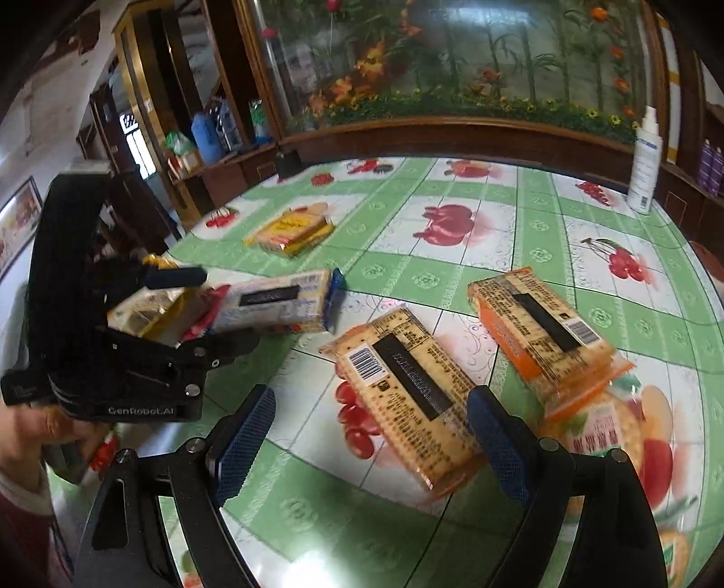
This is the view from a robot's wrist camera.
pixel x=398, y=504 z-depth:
11.6 cm
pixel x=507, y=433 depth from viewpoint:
7.7 cm
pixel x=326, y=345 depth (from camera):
19.6 cm
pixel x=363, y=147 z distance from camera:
107.5 cm
